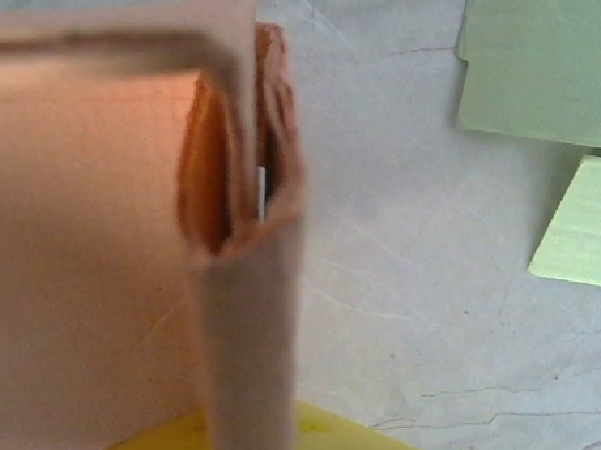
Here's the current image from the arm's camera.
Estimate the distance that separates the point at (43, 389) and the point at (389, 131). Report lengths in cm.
9.8

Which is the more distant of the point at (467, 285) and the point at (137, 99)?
point at (467, 285)

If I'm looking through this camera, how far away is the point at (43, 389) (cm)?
10.6

